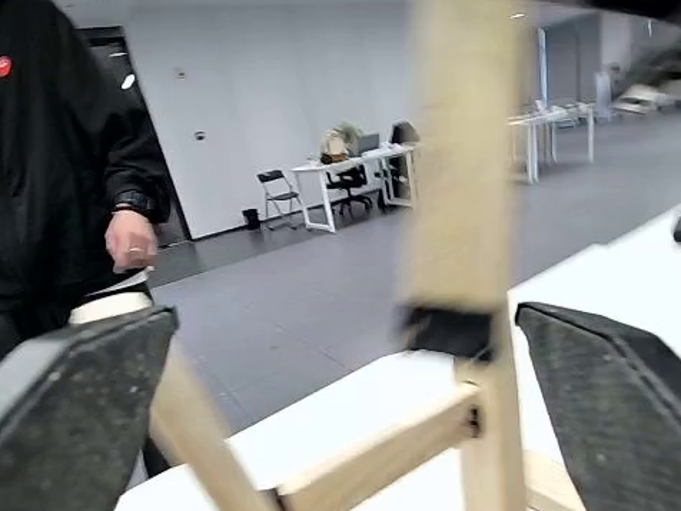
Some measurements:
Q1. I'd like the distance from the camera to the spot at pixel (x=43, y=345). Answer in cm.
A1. It's about 7.1cm away.

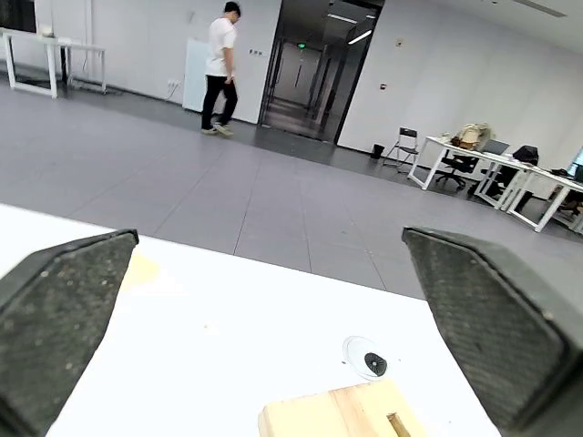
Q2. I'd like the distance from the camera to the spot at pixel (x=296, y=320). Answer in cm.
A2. It's about 35.5cm away.

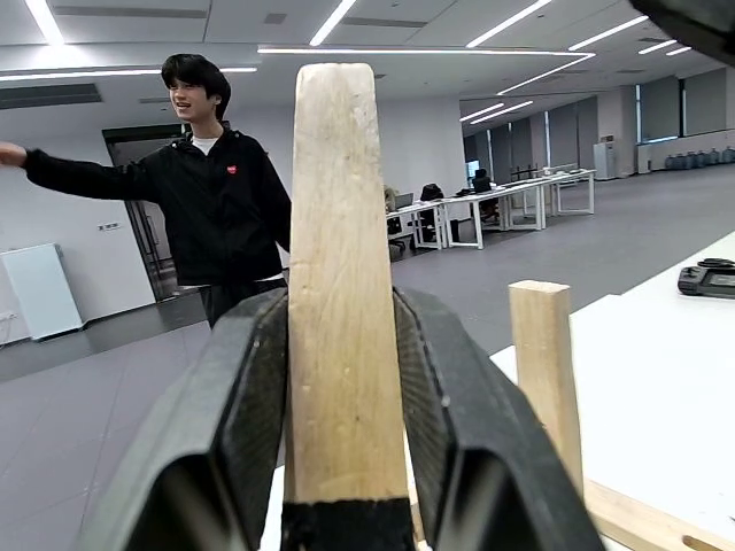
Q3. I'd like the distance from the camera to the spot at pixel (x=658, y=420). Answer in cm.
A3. It's about 41.1cm away.

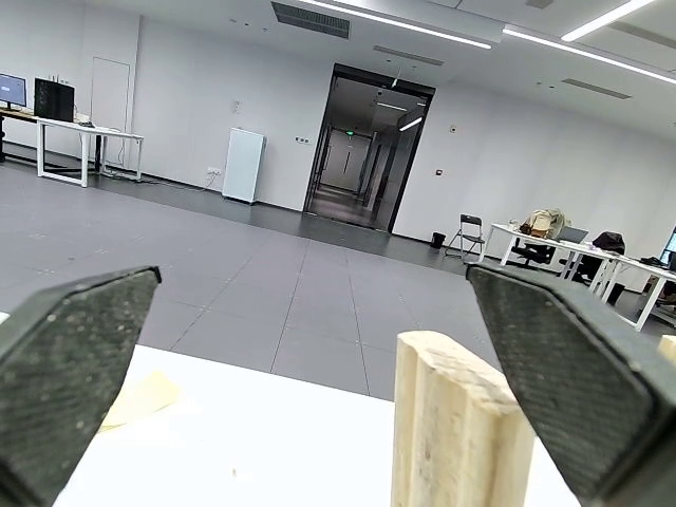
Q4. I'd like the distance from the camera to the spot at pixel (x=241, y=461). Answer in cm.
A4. It's about 29.8cm away.

